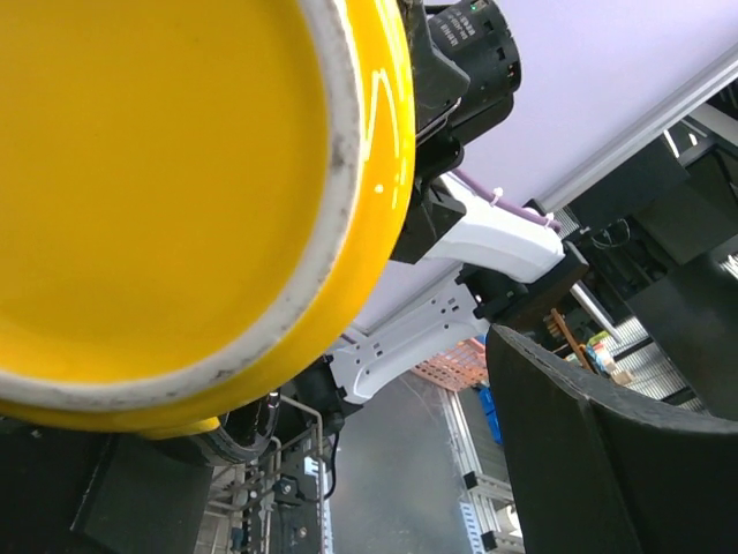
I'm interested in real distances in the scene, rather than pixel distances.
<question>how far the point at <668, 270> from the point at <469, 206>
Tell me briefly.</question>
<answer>Roughly 409.3 cm in a straight line.</answer>
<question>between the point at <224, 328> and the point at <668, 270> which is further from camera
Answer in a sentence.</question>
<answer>The point at <668, 270> is the farther one.</answer>
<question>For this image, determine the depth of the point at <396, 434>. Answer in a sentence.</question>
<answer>The camera is 84.3 cm from the point at <396, 434>.</answer>
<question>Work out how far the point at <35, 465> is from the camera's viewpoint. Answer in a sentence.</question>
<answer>I'd estimate 5.7 cm.</answer>
